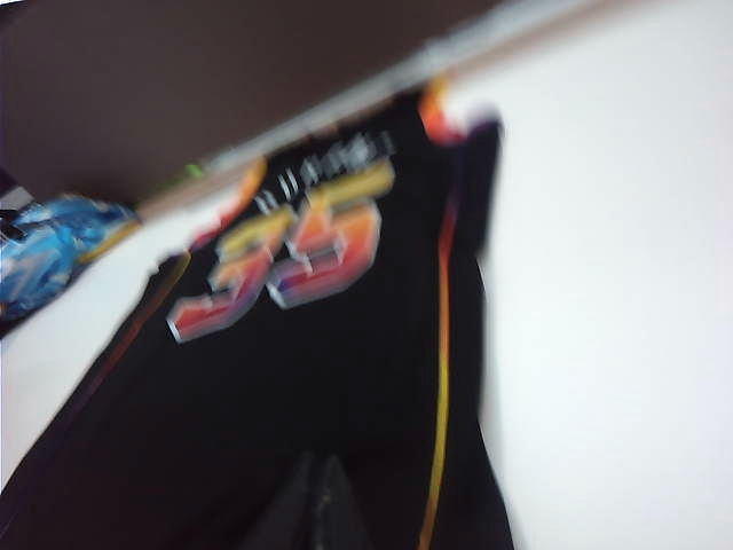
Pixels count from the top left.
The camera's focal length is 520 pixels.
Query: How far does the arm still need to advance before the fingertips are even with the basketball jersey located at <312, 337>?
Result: 218 millimetres
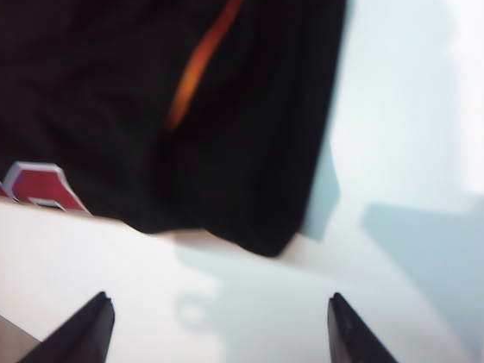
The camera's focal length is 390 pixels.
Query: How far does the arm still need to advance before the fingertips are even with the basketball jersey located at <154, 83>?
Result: 127 millimetres
